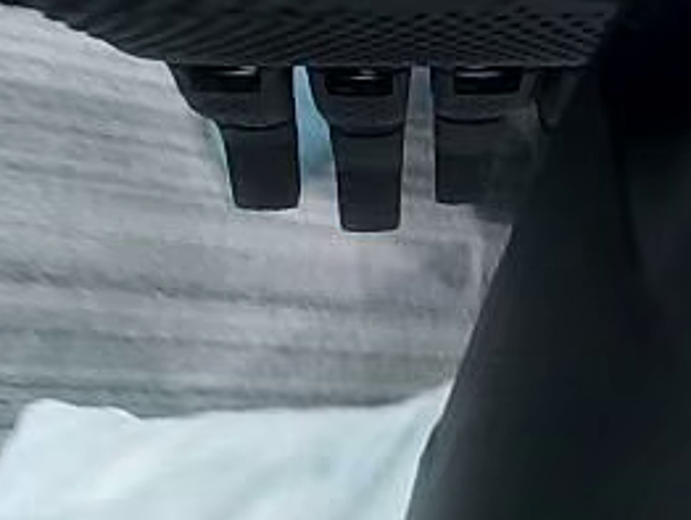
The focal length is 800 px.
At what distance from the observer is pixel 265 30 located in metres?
0.084

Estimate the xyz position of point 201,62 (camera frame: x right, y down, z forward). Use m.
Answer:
(-0.018, -0.025, 0.101)

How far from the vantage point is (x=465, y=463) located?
0.311 feet

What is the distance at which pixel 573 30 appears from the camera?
0.077 metres

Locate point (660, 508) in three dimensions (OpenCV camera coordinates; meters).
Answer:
(0.030, 0.023, 0.075)

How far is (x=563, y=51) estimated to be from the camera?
0.278 feet

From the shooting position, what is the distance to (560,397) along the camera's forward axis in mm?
79

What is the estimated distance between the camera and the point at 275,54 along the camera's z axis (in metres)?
0.094

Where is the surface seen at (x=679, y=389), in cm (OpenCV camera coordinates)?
(2.9, 1.1, 6.9)

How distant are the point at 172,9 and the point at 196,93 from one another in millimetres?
53

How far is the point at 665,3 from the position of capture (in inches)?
2.69

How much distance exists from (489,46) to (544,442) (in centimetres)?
4.2

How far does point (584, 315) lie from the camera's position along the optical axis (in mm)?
74

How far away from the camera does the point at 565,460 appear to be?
80 millimetres

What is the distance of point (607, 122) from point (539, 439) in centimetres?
3.3
